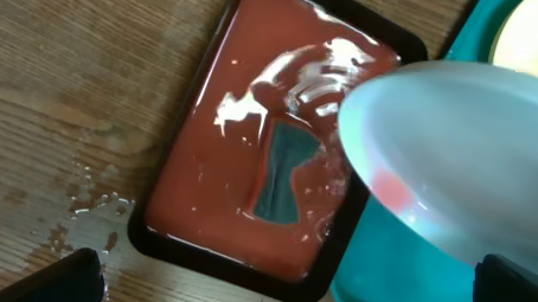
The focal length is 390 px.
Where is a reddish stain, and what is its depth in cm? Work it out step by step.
Position in the image: (390, 187)
Endpoints: (376, 175), (405, 207)
Span in the image = √((405 - 376)² + (207 - 175)²) = 43 px
Real span ≈ 3.0 cm
Distance from the camera = focal length × real span / span in the image = 390 × 3.0 / 43 = 27.2 cm
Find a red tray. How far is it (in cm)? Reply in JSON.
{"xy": [216, 168], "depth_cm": 35.2}
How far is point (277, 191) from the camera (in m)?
0.366
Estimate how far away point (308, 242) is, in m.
0.378
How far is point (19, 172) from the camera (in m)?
0.319
